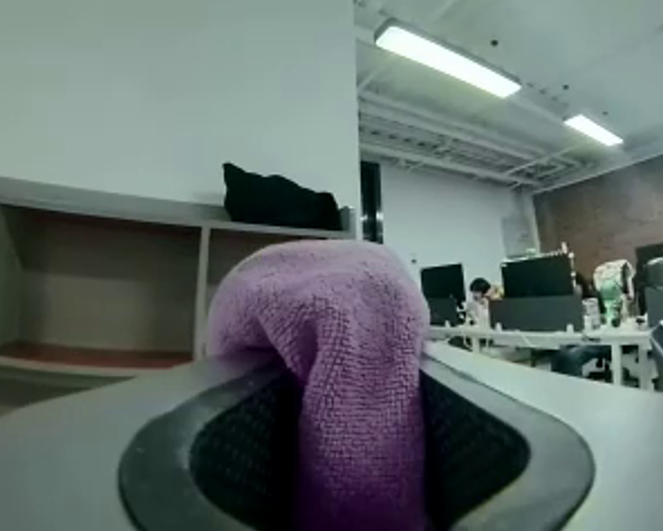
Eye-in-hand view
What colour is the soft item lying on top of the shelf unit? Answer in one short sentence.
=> The item on top of the shelf unit is black.
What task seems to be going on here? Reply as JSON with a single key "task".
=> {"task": "handling a cloth with a gripper"}
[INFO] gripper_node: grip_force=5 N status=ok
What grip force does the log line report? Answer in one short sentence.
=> The log line reports a grip force of 5 N.
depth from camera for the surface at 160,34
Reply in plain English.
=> From where the picture was taken, the surface at 160,34 is about 57.5 cm away.
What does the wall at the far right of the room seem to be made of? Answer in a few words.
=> Reddish-brown brick
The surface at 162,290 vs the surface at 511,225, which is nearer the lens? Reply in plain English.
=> From the camera's viewpoint, the closer of the surface at 162,290 and the surface at 511,225 is the surface at 162,290.
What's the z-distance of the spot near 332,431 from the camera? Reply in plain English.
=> In camera coordinates, the spot near 332,431 has a depth of 8.8 cm.
